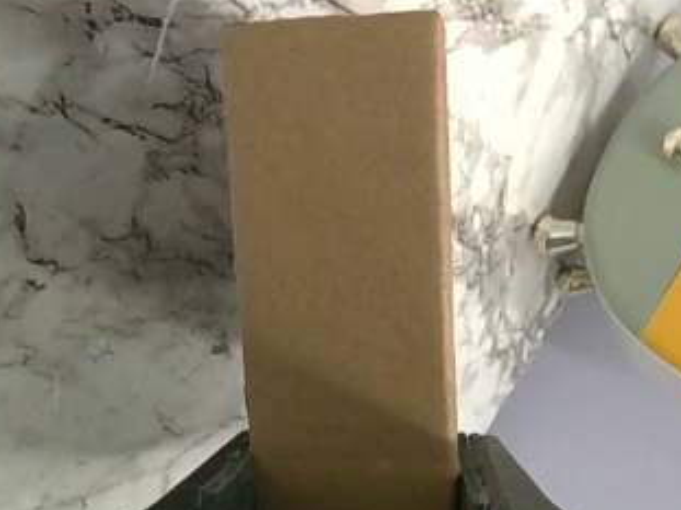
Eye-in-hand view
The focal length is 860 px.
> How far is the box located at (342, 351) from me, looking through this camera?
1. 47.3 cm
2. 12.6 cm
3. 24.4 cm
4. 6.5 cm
2
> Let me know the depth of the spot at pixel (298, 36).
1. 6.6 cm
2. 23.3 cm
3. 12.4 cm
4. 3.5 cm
3
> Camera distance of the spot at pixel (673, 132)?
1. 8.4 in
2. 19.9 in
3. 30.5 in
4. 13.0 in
2
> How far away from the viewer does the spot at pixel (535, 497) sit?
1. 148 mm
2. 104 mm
2
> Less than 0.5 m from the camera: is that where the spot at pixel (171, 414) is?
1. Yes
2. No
1
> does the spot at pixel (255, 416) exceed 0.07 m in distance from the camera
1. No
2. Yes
2
